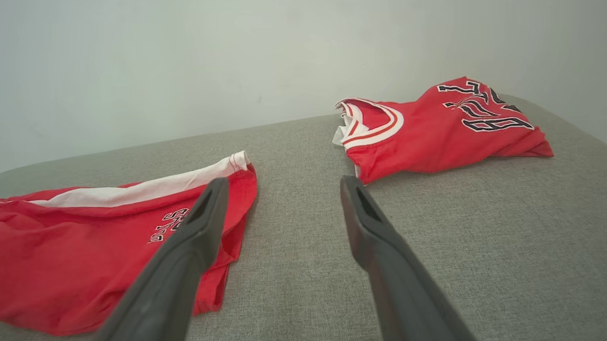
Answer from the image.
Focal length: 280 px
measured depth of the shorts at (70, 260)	9 in
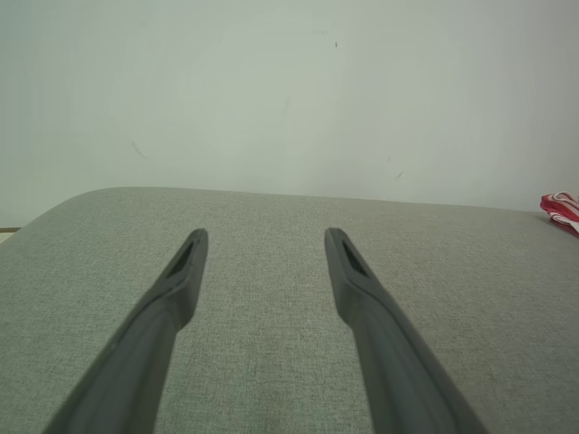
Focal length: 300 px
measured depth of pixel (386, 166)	24 in
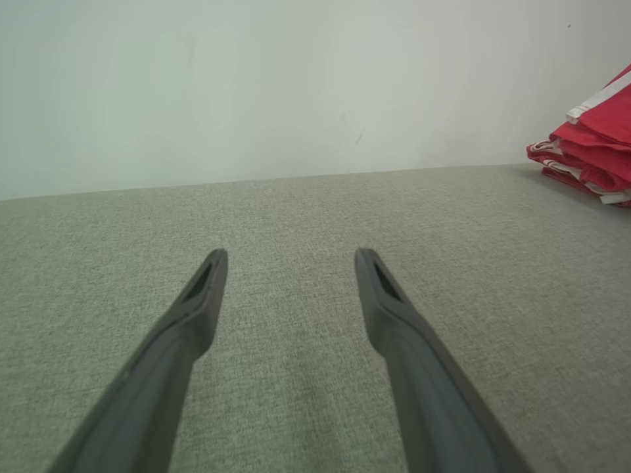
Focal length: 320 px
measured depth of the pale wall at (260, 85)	17 in
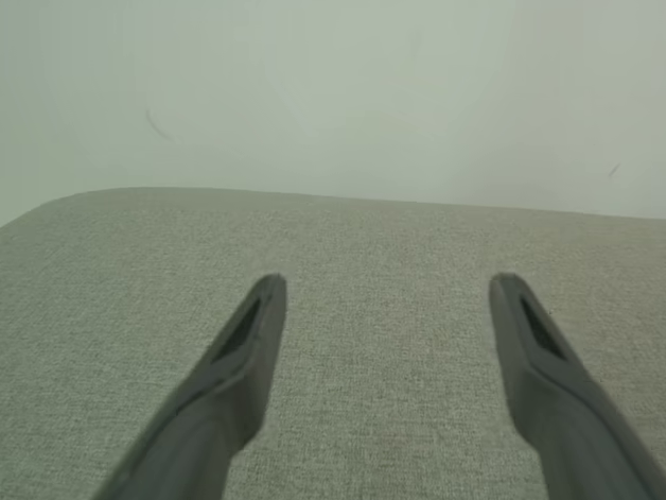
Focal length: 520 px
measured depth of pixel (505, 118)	22 in
